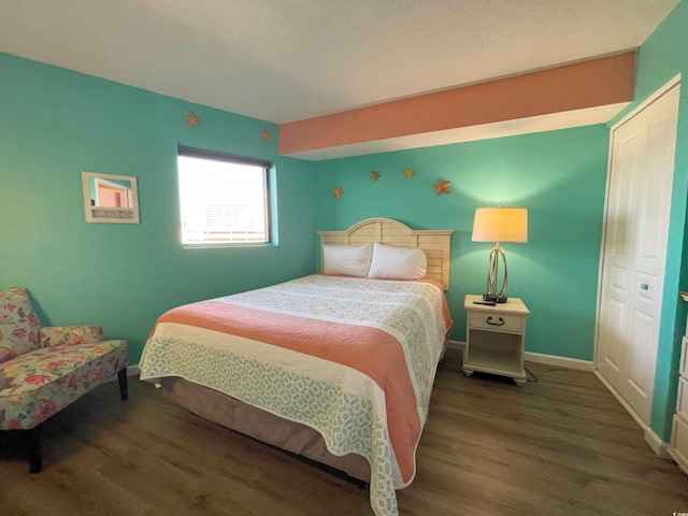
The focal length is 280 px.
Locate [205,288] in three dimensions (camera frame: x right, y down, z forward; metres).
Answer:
(-1.39, 0.31, 2.87)

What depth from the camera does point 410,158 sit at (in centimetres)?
315

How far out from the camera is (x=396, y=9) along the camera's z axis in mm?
1537

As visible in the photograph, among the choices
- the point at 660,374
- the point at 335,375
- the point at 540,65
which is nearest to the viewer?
the point at 335,375

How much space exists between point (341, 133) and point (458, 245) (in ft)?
5.55

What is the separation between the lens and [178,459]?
5.07ft

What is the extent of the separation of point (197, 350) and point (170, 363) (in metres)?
0.27

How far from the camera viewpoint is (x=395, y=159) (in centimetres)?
324

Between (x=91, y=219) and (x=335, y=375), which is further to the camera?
(x=91, y=219)

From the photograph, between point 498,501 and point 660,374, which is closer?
point 498,501

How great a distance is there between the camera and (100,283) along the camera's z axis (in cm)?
229

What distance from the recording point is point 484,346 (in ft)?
9.12

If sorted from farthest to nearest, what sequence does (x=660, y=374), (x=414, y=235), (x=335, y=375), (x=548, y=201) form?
(x=414, y=235) > (x=548, y=201) > (x=660, y=374) > (x=335, y=375)

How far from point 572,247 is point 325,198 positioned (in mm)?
2683

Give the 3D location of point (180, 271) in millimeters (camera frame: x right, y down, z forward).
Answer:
(-1554, 127, 2697)

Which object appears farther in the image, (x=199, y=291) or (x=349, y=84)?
(x=199, y=291)

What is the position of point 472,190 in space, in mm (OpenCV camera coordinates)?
(1295, -677, 2869)

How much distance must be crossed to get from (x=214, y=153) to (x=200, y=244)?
3.13 ft

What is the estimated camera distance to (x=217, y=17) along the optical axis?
1598 millimetres

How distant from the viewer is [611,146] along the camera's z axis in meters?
2.32

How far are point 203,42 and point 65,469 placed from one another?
256 cm

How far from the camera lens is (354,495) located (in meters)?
1.33

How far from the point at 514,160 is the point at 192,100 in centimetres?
307
